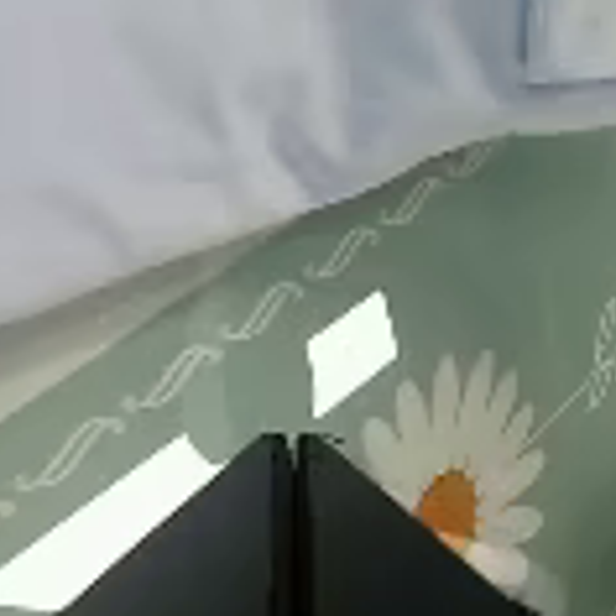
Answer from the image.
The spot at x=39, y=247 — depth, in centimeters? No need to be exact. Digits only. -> 30
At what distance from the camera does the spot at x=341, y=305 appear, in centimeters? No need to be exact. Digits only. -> 38
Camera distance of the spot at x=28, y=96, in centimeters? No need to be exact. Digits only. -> 29
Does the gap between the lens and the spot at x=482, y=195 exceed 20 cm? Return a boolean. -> True
